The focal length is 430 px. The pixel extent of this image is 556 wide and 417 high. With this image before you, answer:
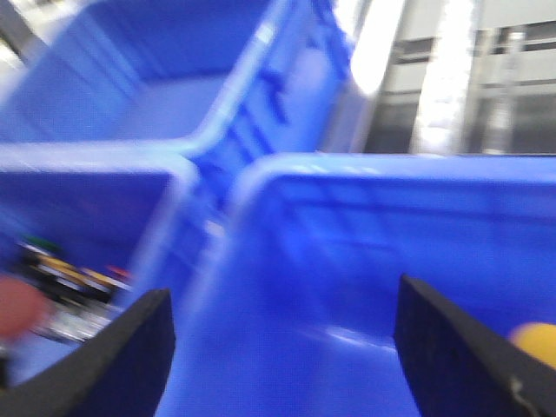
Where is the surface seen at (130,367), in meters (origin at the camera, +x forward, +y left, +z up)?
(0.088, 0.029, -0.034)

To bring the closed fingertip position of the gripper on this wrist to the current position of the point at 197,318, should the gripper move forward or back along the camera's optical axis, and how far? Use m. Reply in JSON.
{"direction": "forward", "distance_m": 0.121}

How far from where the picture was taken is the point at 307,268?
33.3cm

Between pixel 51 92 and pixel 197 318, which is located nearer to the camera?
pixel 197 318

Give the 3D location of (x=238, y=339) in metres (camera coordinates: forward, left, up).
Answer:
(0.263, 0.023, -0.086)

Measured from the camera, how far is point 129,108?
75.3 centimetres

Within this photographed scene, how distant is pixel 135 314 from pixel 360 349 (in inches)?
11.35

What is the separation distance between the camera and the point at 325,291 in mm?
359

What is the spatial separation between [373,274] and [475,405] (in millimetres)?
274

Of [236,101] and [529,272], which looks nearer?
[529,272]

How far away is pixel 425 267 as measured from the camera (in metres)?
0.304

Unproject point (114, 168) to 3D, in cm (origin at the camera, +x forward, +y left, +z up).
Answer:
(35.3, 13.2, 2.5)

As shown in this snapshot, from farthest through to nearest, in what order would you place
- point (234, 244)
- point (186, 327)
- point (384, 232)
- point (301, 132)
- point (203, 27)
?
point (203, 27)
point (301, 132)
point (384, 232)
point (234, 244)
point (186, 327)

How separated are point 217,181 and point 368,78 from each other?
27.0 cm

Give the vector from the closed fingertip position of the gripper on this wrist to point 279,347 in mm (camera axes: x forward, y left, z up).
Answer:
(186, 0, -73)

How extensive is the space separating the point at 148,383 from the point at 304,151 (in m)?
0.375

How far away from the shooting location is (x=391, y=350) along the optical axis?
33.8 cm

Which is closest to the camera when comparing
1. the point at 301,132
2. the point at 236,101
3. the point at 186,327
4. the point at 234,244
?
the point at 186,327

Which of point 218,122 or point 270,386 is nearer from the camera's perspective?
point 270,386

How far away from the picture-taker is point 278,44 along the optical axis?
396 mm

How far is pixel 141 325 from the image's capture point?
0.305ft

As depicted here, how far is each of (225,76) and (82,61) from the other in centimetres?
23.0

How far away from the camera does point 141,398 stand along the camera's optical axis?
3.68 inches

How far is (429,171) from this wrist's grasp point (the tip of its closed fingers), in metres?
0.141

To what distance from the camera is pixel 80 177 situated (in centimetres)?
39.3

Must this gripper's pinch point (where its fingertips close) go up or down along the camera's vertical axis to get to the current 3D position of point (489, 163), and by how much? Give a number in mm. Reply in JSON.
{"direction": "up", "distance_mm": 49}

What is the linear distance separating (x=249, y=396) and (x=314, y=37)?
1.202 ft
